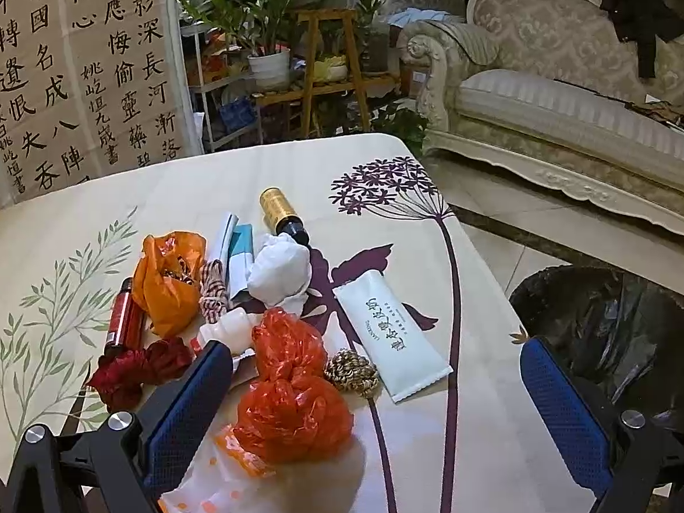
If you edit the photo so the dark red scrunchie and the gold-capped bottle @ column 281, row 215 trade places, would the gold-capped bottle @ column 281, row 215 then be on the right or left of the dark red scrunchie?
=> Left
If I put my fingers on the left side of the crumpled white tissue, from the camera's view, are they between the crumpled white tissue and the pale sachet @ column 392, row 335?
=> No
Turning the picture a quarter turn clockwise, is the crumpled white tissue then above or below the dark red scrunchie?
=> Below
